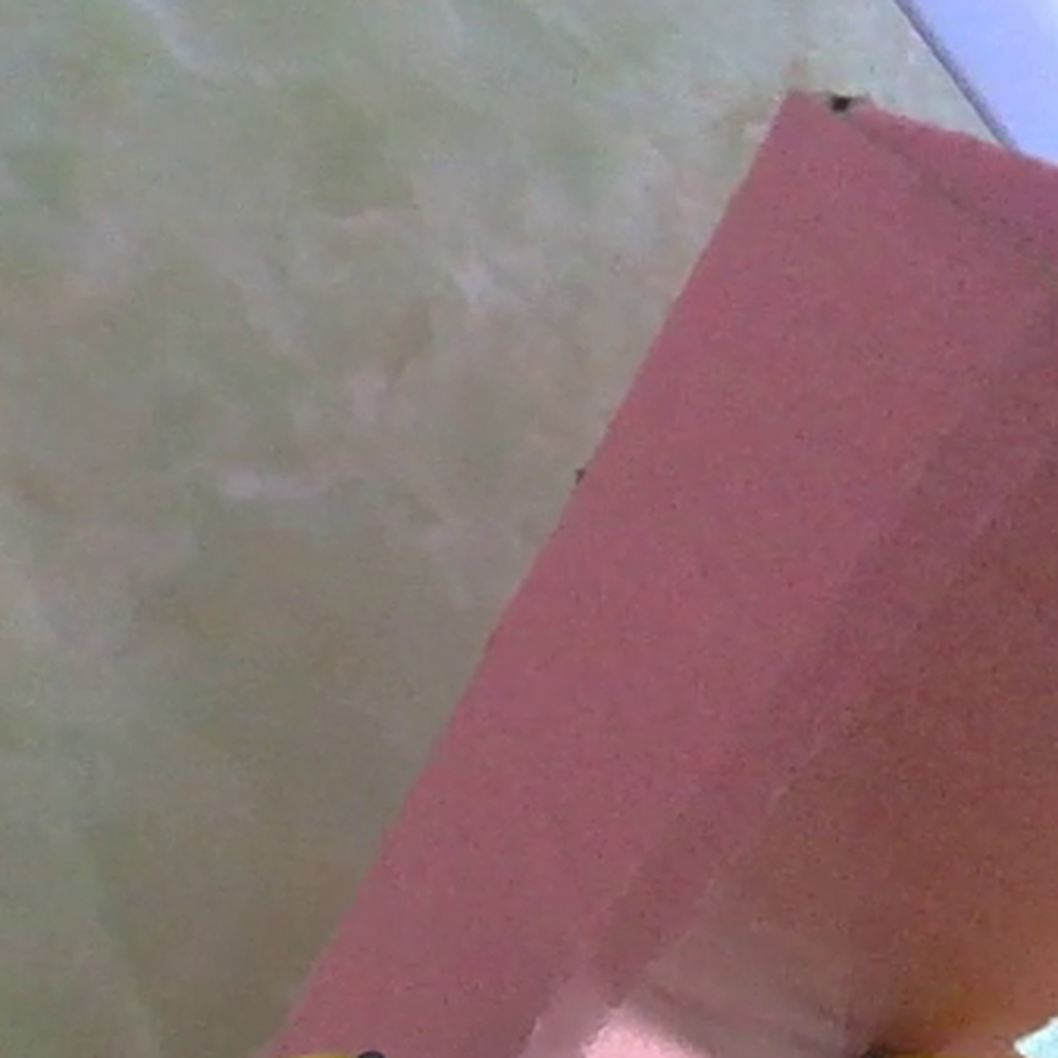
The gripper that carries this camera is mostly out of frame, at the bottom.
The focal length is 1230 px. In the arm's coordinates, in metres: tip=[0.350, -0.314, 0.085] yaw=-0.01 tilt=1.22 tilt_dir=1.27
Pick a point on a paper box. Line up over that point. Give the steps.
Paper box: pixel (915, 646)
Where the gripper would land: (621, 1037)
Error right in the picture ~ -0.008 m, ignoring height (the point only appears right of the landing spot because of the viewpoint)
Error up in the picture ~ 0.013 m
Picture right, in the arm's axes = (cos(yaw), sin(yaw)) = (cos(-0.01), sin(-0.01)) = (1.000, -0.010)
Picture up, in the arm's axes = (-sin(yaw), cos(yaw)) = (0.010, 1.000)
Move = error right * picture right + error up * picture up = -0.008 * (1.000, -0.010) + 0.013 * (0.010, 1.000) = (-0.008, 0.013) m
Target = tip + move = (0.350, -0.314) + (-0.008, 0.013) = (0.342, -0.301) m
Distance to move = sqrt((-0.008)**2 + 0.013**2) = 0.015 m
Lined up already (within 0.02 m)? 0.015 < 0.02, so yes
